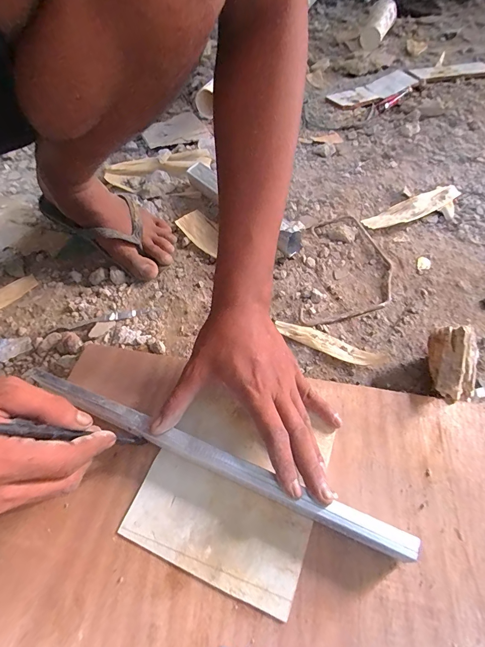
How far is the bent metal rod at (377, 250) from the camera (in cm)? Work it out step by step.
Edge pixels: (346, 214), (346, 321)
True span ≈ 14.3 cm
Span in the image = 321 - 214 = 107 px
Focal length ≈ 330 px
Depth = focal length × true span / span in the image = 330 × 14.3 / 107 = 44.1 cm
